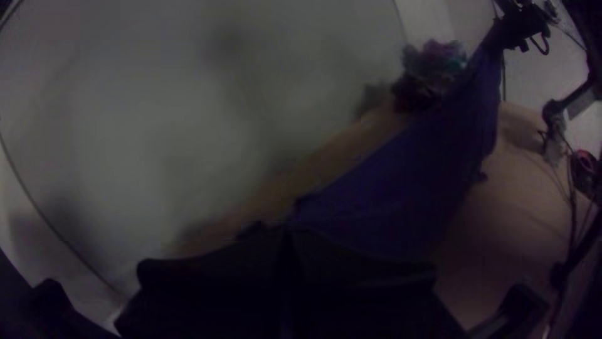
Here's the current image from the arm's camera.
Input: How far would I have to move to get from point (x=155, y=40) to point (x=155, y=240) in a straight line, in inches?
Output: 26.5 inches or so.
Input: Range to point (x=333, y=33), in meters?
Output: Maybe 0.710 meters.
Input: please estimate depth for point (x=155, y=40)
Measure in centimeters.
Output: About 46.5 centimeters from the camera.
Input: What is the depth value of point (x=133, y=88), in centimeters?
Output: Looks like 48.4 centimeters.
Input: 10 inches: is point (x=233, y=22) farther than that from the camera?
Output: Yep.
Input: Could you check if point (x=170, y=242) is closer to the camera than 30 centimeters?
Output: Nope.
